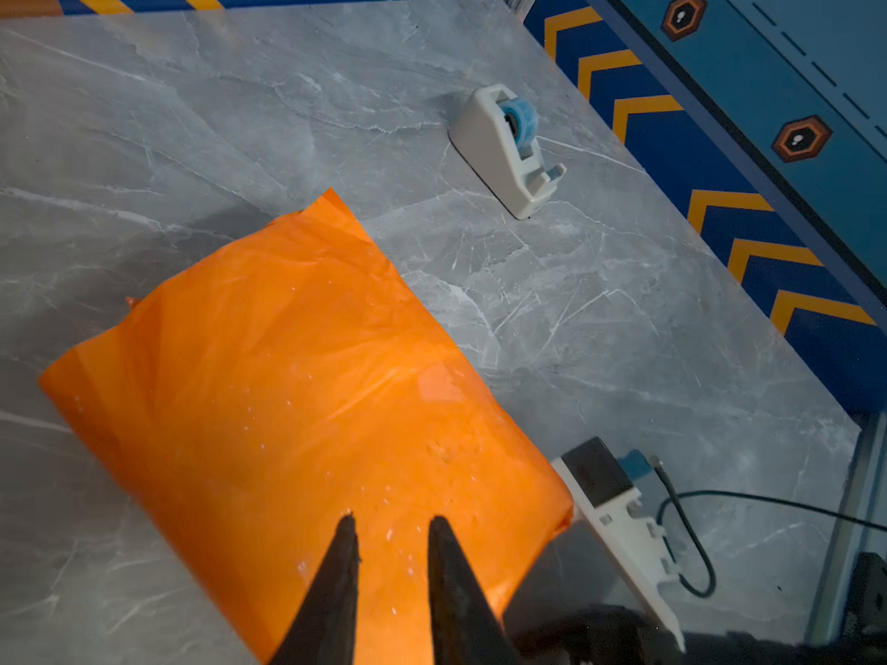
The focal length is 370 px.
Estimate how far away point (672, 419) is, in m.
0.344
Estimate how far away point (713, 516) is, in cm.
31.7
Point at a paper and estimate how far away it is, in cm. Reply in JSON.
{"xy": [307, 374], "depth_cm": 16.9}
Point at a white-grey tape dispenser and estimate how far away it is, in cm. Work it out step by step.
Location: (506, 150)
Opposite edges: (469, 98), (551, 195)
Size in the image = √((551 − 469)² + (195 − 98)²) = 127 px
Physical size ≈ 11.6 cm
Distance from the camera = focal length × physical size ÷ size in the image = 370 × 11.6 ÷ 127 = 33.8 cm
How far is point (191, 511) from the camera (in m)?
0.142
